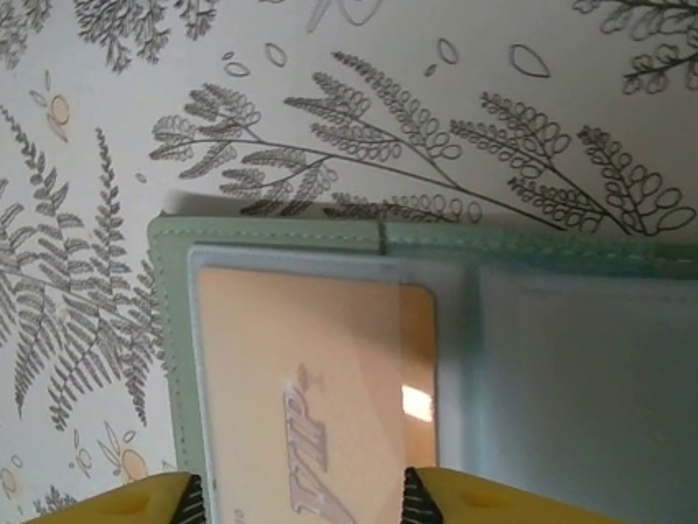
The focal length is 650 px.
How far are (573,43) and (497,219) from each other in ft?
0.093

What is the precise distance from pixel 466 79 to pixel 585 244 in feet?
0.103

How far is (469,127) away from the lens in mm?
105

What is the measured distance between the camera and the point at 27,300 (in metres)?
0.189

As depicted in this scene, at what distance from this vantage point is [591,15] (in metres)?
0.092

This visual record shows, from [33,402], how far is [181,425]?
0.254ft

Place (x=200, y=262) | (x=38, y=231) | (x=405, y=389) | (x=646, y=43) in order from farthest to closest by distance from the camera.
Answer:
(x=38, y=231)
(x=200, y=262)
(x=405, y=389)
(x=646, y=43)

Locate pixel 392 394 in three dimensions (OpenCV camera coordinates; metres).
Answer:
(0.008, 0.023, 0.115)

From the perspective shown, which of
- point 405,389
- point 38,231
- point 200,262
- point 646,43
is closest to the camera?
point 646,43

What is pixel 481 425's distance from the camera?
0.107 m

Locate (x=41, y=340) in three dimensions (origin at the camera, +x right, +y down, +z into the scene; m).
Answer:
(-0.094, 0.024, 0.190)

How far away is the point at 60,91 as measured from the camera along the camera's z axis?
0.158 metres

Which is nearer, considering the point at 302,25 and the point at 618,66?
the point at 618,66

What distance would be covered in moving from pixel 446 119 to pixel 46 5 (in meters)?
0.110

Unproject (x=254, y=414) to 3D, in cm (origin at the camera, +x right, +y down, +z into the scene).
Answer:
(-2.0, 3.2, 13.5)

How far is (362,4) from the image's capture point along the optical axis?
0.109 metres

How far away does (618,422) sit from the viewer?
3.72 inches

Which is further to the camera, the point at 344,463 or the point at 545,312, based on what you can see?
the point at 344,463

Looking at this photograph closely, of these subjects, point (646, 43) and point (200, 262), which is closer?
point (646, 43)

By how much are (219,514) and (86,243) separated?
0.254ft

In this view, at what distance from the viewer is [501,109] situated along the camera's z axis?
102 mm

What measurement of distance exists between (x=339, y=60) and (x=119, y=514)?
0.081 metres

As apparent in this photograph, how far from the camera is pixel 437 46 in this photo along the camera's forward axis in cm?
10.5
